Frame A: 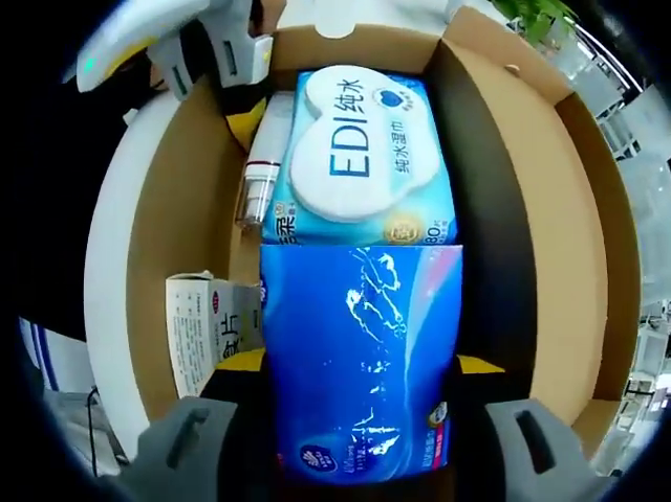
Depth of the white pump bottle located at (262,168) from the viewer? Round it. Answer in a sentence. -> It's about 5 inches away.
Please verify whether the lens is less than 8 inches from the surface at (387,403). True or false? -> True.
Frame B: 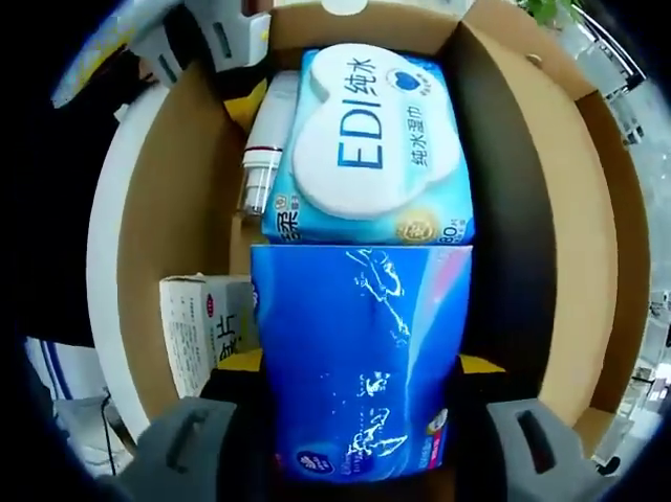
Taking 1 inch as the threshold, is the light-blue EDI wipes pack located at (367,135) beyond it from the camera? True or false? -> True.
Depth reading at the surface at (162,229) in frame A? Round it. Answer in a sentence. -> I'd estimate 3 inches.
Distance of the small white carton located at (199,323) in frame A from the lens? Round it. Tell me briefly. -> Maybe 3 inches.
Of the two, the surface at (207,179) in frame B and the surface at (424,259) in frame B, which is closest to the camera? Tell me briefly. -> The surface at (424,259) in frame B, I think.
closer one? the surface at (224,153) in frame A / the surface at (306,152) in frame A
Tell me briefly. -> The surface at (306,152) in frame A, I think.
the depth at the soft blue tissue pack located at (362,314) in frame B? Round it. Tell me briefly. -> Roughly 3 inches.
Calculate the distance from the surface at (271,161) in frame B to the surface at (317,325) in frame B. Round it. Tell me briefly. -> Roughly 4 inches.
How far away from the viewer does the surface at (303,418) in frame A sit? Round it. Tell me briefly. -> Estimated at 3 inches.
